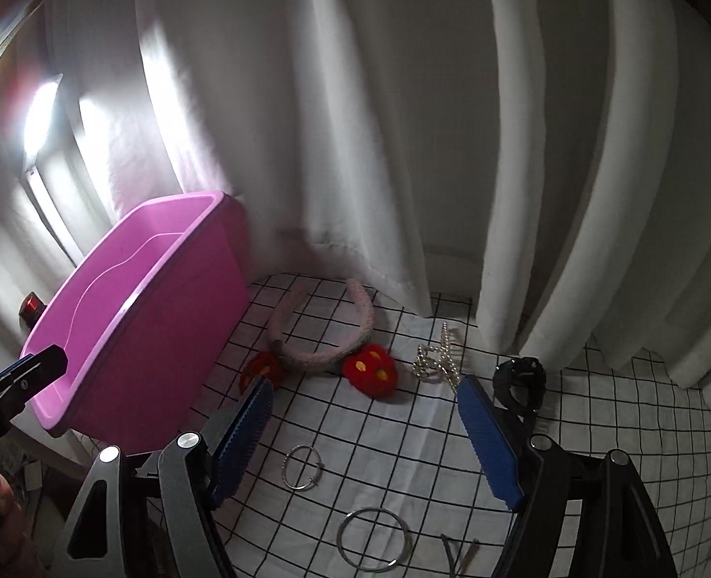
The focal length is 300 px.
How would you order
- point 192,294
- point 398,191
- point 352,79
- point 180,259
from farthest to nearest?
point 192,294
point 180,259
point 398,191
point 352,79

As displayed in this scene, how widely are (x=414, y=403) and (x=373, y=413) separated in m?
0.048

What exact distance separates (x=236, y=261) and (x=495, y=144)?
0.379m

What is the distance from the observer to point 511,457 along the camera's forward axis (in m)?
0.065

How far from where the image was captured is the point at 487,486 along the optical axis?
0.792 feet

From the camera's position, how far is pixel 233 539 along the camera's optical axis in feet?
0.723

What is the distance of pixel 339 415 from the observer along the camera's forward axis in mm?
324

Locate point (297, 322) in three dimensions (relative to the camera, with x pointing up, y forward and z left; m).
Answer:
(-0.048, 0.430, 0.084)

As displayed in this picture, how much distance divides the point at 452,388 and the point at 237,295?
0.329m

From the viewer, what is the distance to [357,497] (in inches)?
10.03

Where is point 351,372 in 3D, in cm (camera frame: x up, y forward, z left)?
(-9.5, 33.1, 0.5)

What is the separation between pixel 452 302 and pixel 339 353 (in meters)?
0.187

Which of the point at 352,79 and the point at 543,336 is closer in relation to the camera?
the point at 352,79

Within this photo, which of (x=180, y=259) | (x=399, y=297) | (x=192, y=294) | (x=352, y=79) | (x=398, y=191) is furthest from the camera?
(x=399, y=297)

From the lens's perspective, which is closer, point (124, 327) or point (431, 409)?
point (124, 327)

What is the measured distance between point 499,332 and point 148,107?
617 mm

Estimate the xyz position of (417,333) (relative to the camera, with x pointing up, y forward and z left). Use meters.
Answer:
(-0.059, 0.392, -0.082)

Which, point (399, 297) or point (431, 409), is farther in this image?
point (399, 297)

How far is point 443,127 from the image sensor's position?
26.1 centimetres

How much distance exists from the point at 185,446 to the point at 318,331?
349mm

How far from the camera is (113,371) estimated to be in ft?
0.697

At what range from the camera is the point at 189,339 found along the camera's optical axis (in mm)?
332

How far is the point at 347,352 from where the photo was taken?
1.119 feet
